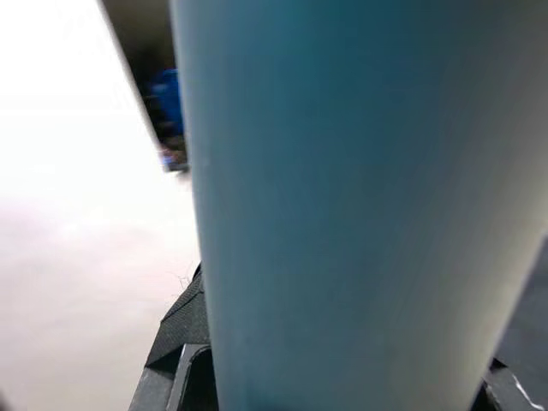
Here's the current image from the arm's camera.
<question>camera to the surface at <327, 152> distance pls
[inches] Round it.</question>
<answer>About 2 inches</answer>
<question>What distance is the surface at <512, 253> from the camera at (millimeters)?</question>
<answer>About 52 millimeters</answer>
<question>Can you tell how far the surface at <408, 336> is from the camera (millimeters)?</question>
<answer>About 55 millimeters</answer>
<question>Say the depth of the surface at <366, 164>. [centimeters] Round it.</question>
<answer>About 4 centimeters</answer>
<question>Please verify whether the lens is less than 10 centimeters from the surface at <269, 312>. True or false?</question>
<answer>True</answer>
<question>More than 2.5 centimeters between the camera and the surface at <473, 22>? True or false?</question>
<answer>True</answer>
